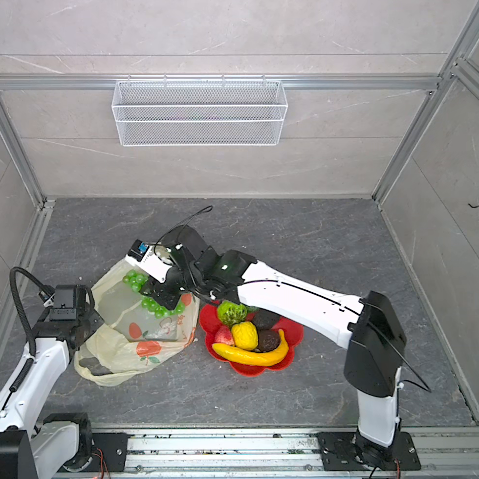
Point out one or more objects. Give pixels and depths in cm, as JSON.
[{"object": "yellow fake banana", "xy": [265, 359], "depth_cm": 81.2}, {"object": "dark brown fake fruit", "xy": [268, 340], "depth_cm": 85.2}, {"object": "red fake apple", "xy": [223, 335], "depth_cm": 86.3}, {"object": "yellow fake lemon", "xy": [245, 335], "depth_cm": 85.8}, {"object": "white wire mesh basket", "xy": [164, 110], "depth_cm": 92.1}]
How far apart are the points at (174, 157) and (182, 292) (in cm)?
57.7
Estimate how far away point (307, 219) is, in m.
1.179
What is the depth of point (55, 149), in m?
1.116
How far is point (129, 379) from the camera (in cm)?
84.4
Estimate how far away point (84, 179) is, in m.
1.217
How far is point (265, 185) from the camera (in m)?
1.237
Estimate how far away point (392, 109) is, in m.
1.016
